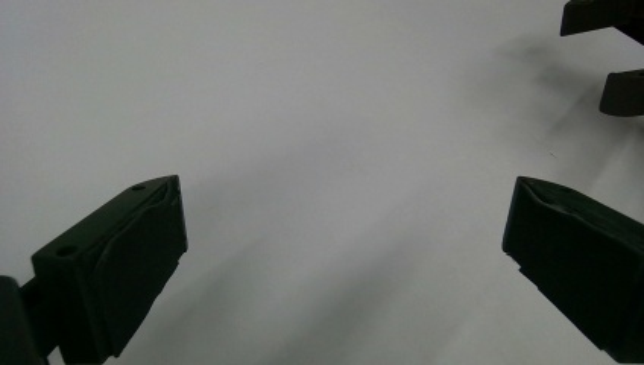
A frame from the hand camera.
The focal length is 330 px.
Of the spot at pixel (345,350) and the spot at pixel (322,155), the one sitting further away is the spot at pixel (322,155).
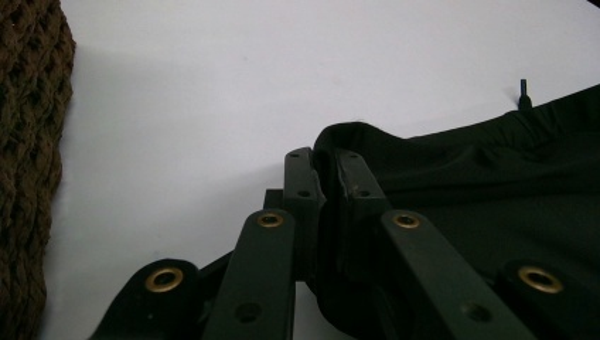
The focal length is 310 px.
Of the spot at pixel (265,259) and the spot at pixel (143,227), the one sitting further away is the spot at pixel (143,227).
